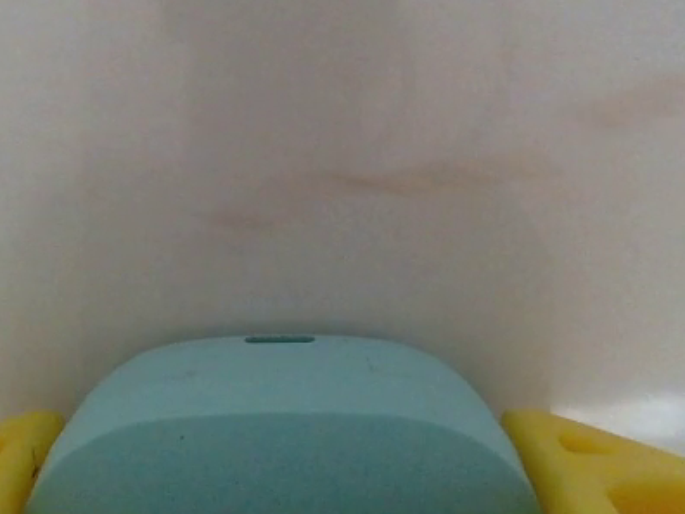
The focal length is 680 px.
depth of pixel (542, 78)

The depth is 8.3 cm.

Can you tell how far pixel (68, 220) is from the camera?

Looks like 8.4 cm.

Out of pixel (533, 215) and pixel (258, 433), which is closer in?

Pixel (258, 433), I think.

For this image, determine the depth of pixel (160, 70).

I'd estimate 7.8 cm.

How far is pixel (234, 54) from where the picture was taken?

Close to 7.9 cm.

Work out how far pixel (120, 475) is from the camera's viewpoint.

I'd say 6.7 cm.

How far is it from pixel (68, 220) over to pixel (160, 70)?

Estimated: 2.3 cm.

